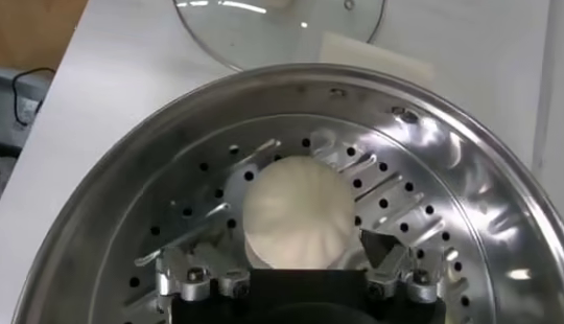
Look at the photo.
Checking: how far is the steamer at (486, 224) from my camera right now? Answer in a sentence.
The range from the camera to the steamer at (486, 224) is 23.6 cm.
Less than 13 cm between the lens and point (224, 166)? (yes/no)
no
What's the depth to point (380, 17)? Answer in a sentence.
Along the camera's viewing axis, point (380, 17) is 45.6 cm out.
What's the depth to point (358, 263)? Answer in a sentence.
The range from the camera to point (358, 263) is 25.3 cm.
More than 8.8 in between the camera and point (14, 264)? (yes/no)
yes
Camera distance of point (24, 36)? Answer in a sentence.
From the lens, point (24, 36) is about 115.0 cm away.
